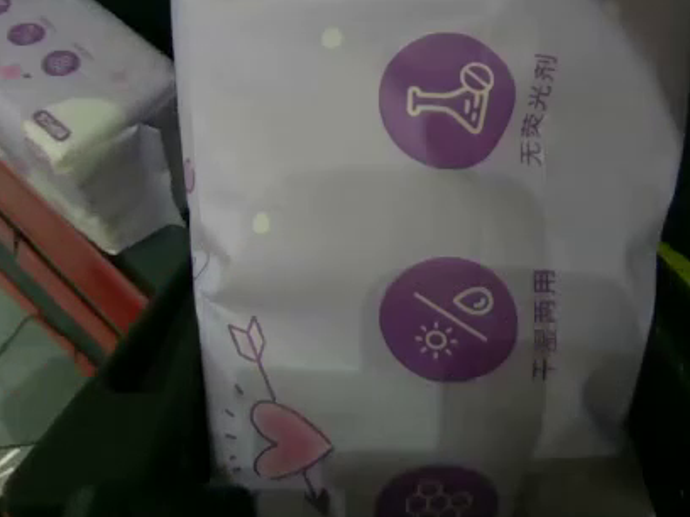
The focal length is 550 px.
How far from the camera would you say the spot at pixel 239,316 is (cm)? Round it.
It's roughly 9 centimeters from the lens.
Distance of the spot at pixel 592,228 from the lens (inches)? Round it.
Estimated at 3 inches.
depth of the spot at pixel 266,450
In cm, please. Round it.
Depth: 9 centimeters.
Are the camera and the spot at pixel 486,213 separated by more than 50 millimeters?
yes
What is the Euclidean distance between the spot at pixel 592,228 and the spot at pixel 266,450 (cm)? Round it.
Approximately 6 centimeters.
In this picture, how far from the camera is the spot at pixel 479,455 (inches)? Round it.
It's roughly 3 inches from the lens.
